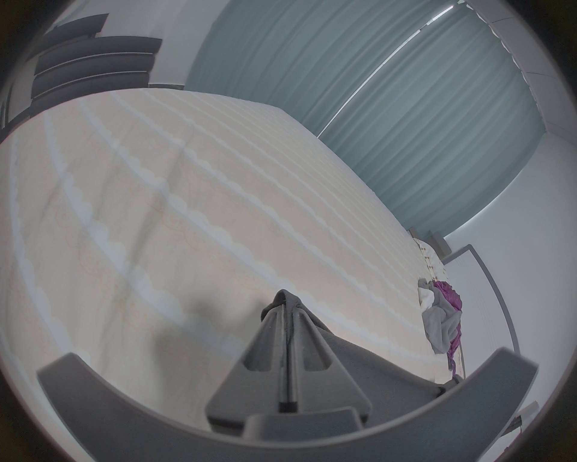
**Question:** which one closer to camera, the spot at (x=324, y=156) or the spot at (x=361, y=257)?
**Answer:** spot at (x=361, y=257)

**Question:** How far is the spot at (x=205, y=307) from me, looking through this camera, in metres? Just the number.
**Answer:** 0.105

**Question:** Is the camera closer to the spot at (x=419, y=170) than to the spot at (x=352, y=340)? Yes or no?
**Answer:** No

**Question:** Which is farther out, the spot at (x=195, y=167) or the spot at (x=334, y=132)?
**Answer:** spot at (x=334, y=132)

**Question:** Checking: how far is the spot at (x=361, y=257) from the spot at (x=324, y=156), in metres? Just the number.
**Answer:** 0.552

